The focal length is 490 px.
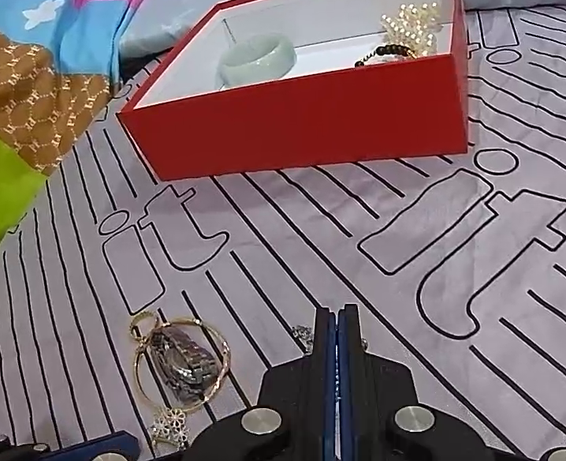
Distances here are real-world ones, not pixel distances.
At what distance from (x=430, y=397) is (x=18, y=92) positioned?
0.57m

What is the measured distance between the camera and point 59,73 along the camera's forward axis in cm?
57.2

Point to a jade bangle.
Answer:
[257,60]

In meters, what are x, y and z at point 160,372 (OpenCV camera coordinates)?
(-0.067, 0.077, 0.251)

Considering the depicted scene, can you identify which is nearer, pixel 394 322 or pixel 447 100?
pixel 394 322

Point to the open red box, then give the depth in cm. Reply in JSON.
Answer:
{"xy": [312, 123], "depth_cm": 28.4}

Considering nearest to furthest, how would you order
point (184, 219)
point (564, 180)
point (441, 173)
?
point (564, 180)
point (441, 173)
point (184, 219)

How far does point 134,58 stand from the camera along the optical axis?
1.854 ft

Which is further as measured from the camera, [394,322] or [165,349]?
[165,349]

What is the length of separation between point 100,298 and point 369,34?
31.5 cm

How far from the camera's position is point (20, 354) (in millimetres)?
299

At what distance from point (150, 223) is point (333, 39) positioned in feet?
0.78

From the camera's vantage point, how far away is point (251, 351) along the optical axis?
0.24m

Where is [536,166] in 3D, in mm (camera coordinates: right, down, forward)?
(138, -34, 240)

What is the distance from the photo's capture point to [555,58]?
0.29 m

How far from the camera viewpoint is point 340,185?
28.8 centimetres

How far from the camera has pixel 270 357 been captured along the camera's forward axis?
233 mm

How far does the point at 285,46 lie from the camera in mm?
409

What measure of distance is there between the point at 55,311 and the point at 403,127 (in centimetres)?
25.9
